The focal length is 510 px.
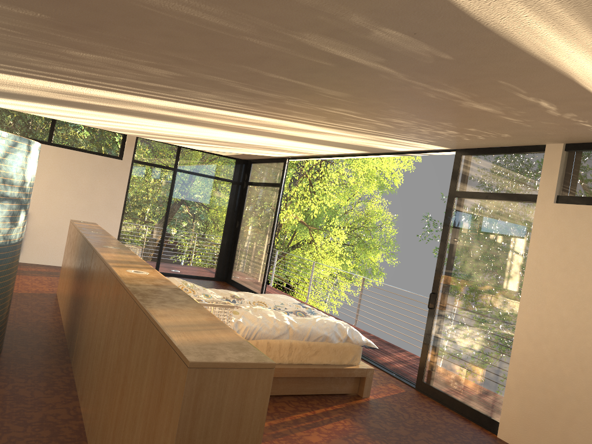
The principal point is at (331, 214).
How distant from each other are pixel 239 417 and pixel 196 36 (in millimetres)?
1239

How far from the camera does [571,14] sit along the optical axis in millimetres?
1158

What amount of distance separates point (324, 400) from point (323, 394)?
145mm

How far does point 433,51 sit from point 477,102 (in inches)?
36.5

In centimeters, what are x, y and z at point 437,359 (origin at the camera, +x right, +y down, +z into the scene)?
(103, 142, 498)

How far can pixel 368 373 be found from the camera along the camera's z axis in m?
4.64

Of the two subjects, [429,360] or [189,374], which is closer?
[189,374]

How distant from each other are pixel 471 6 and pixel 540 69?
0.66 m

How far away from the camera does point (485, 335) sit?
4.54 m

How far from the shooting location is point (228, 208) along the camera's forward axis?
1021 cm

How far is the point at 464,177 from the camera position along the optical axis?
5080 millimetres

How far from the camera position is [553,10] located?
113cm

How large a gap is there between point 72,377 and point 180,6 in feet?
11.7

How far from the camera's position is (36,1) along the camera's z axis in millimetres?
1226

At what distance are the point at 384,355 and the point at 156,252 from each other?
5172 millimetres

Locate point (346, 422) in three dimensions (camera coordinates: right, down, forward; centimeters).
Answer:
(11, 161, 395)

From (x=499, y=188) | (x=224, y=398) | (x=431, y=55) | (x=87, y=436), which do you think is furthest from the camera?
(x=499, y=188)

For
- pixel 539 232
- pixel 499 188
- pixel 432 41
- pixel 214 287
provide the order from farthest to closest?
pixel 214 287, pixel 499 188, pixel 539 232, pixel 432 41

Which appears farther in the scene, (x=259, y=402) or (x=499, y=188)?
(x=499, y=188)

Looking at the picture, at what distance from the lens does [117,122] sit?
13.1 ft

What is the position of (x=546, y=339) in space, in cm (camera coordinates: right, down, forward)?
(168, 98, 400)

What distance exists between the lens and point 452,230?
510cm

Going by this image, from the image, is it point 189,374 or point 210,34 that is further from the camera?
point 189,374
